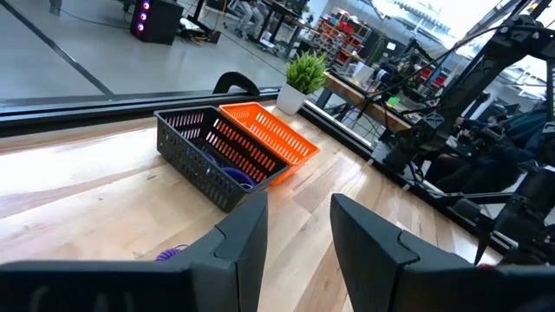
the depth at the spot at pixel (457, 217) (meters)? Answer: 0.685 m
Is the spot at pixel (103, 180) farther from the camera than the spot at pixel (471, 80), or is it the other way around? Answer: the spot at pixel (471, 80)
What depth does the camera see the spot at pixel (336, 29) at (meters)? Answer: 3.498 m
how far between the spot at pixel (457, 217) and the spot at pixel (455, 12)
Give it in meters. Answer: 3.680 m
